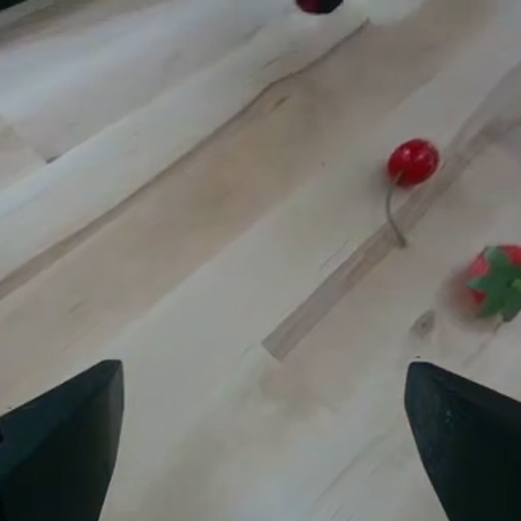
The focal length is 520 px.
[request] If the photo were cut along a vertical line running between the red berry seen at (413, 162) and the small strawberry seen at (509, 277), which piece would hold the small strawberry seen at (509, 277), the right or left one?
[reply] right
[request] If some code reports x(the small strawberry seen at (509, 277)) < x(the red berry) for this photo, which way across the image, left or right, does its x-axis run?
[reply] left
